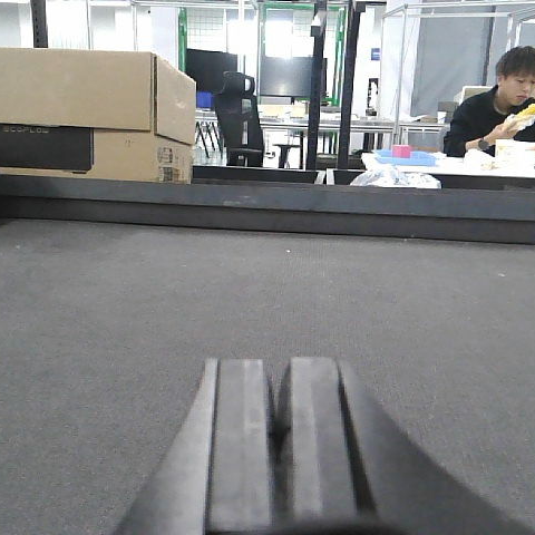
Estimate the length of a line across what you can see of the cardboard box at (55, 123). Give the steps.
Real span: about 21.9 cm
Endpoints: (53, 175), (58, 50)
Apparent span = sqrt((58 - 53)^2 + (175 - 50)^2) = 125 px
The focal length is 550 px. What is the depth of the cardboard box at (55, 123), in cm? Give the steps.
Distance = focal length * real span / apparent span = 550 * 21.9 / 125 = 96.4 cm
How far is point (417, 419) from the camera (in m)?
0.420
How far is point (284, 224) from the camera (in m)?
0.980
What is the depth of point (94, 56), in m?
0.931
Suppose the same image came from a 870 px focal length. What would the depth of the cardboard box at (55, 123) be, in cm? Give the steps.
Distance = focal length * real span / apparent span = 870 * 21.9 / 125 = 152.4 cm
